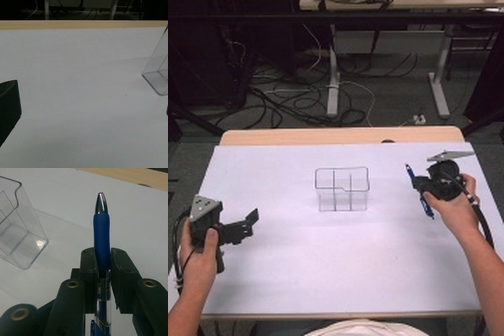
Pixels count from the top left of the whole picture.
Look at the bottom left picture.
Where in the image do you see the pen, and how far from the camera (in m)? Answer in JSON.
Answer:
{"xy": [101, 236], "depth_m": 0.096}

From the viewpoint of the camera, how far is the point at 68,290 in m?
0.07

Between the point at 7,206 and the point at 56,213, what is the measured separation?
0.09 m

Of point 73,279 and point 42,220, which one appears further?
point 42,220

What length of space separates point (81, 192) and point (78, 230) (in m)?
0.10

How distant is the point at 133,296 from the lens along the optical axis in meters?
0.07

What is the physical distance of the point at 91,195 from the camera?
0.952 feet

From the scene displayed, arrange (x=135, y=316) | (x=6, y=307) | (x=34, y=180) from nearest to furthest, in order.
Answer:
(x=135, y=316) < (x=6, y=307) < (x=34, y=180)

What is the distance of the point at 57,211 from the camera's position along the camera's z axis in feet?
0.91

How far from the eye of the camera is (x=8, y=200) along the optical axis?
0.618 feet

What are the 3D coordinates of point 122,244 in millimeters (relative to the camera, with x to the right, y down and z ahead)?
(58, -11, 228)

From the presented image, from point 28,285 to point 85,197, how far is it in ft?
0.61

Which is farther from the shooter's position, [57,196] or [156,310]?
[57,196]

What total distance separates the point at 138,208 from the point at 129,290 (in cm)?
22.2

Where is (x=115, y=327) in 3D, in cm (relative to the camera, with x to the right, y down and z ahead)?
(3.6, 8.7, 17.2)

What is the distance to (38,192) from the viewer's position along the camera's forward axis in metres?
0.31

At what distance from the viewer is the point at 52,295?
0.650ft

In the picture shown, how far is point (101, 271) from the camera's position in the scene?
98mm
